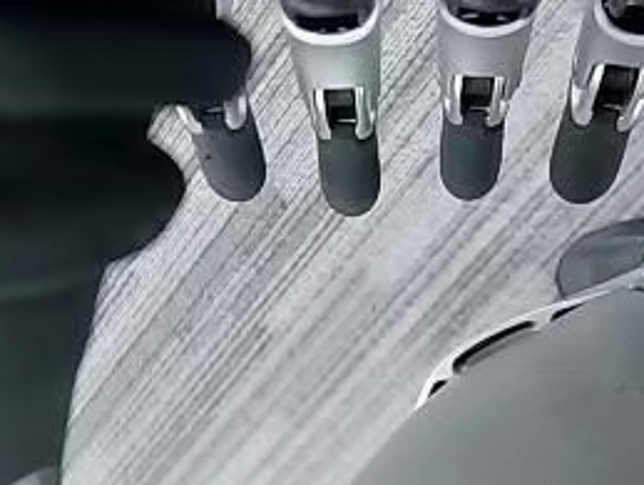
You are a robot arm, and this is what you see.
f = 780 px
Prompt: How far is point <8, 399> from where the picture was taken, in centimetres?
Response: 6.5

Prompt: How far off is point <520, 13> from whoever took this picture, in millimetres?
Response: 137

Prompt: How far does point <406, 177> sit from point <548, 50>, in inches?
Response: 4.6

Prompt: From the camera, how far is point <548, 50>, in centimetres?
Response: 52.6

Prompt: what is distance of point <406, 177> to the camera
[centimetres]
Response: 55.6

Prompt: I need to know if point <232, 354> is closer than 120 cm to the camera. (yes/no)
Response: Yes.

